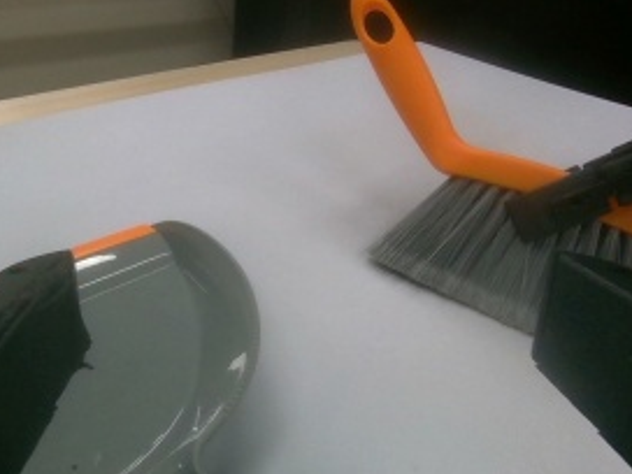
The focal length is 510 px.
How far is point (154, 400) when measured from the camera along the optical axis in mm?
188

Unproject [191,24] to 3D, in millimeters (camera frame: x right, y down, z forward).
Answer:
(-401, -684, 1585)

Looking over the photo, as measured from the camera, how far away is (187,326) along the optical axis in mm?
222

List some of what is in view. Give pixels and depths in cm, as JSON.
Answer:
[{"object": "brush", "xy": [472, 233], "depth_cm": 27.7}, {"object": "dustpan", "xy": [147, 345], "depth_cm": 21.0}]

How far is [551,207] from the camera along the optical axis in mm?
248

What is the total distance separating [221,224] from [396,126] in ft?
0.726

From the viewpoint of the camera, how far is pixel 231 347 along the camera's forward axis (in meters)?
0.209

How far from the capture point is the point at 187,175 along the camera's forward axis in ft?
1.100

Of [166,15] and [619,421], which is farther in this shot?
[166,15]

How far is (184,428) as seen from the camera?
7.17 inches

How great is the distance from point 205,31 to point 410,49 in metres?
1.542

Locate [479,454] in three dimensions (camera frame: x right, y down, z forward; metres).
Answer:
(0.061, 0.082, 0.198)

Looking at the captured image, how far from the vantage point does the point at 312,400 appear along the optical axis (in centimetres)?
20.4

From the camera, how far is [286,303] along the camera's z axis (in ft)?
0.817

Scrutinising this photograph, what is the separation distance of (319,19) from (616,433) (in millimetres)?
1451

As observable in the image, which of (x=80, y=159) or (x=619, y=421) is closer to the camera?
(x=619, y=421)

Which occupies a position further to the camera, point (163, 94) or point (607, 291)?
point (163, 94)

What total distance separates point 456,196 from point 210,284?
0.142 m
